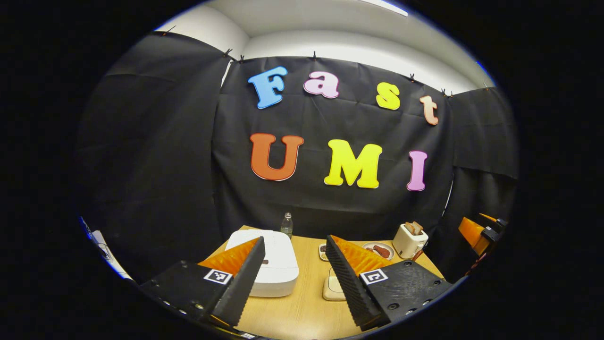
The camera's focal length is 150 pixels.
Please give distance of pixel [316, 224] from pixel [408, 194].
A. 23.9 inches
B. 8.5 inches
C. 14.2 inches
A.
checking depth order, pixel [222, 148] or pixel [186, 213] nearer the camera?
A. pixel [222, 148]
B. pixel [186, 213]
B.
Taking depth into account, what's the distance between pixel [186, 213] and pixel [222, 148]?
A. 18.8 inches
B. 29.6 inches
A.
